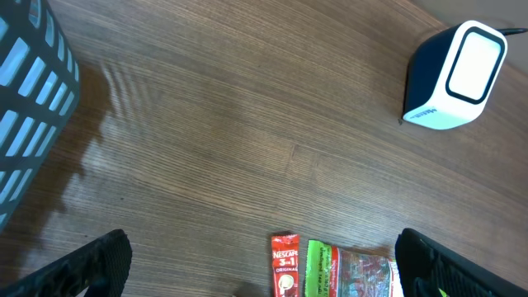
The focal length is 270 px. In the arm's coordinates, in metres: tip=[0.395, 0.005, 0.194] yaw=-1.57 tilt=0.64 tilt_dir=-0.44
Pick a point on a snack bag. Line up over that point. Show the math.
Snack bag: at (347, 273)
Spot straight below the gripper: (205, 200)
Gap right in the image ≈ 0.179 m
Gap up in the image ≈ -0.094 m
Image right, in the arm's axes = (cos(yaw), sin(yaw)) = (cos(-1.57), sin(-1.57)) = (0.001, -1.000)
Image up, in the arm's axes = (-sin(yaw), cos(yaw)) = (1.000, 0.001)
Move = gap right × image right + gap up × image up = 0.179 × (0.001, -1.000) + (-0.094) × (1.000, 0.001) = (-0.094, -0.179) m
Goal = tip + move = (0.395, 0.005) + (-0.094, -0.179) = (0.301, -0.174) m
Length of the move = √((-0.094)² + (-0.179)²) = 0.202 m
Lined up before the move (within 0.02 m)? 0.202 ≥ 0.02, so no
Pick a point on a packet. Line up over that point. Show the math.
Packet: at (285, 243)
Spot straight below the gripper: (205, 200)
Gap right in the image ≈ 0.093 m
Gap up in the image ≈ -0.051 m
Image right, in the arm's axes = (cos(yaw), sin(yaw)) = (cos(-1.57), sin(-1.57)) = (0.001, -1.000)
Image up, in the arm's axes = (-sin(yaw), cos(yaw)) = (1.000, 0.001)
Move = gap right × image right + gap up × image up = 0.093 × (0.001, -1.000) + (-0.051) × (1.000, 0.001) = (-0.051, -0.093) m
Goal = tip + move = (0.395, 0.005) + (-0.051, -0.093) = (0.344, -0.088) m
Length of the move = √((-0.051)² + (-0.093)²) = 0.106 m
Lined up before the move (within 0.02 m)? 0.106 ≥ 0.02, so no
